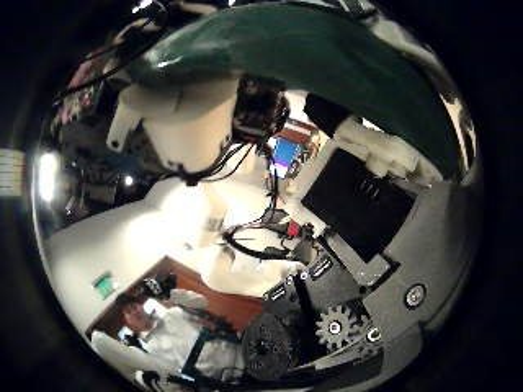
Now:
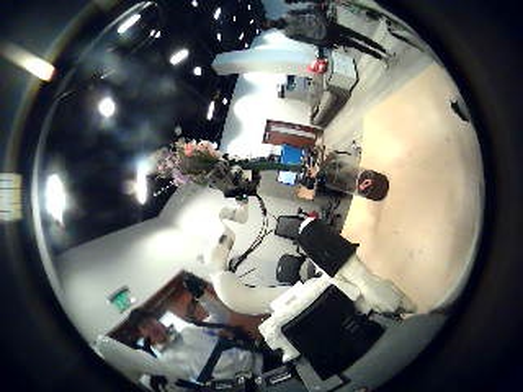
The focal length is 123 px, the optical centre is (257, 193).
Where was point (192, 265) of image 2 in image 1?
[176, 252]
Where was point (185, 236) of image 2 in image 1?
[170, 221]
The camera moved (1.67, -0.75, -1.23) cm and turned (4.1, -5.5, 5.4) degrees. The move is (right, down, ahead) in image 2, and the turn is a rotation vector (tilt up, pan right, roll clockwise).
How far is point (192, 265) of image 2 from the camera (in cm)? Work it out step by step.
In image 1: (176, 252)
Lens distortion: too large to triangulate
Estimated depth ≈ 146.6 cm
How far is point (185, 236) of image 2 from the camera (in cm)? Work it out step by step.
In image 1: (170, 221)
Lens distortion: too large to triangulate
Estimated depth ≈ 198.1 cm
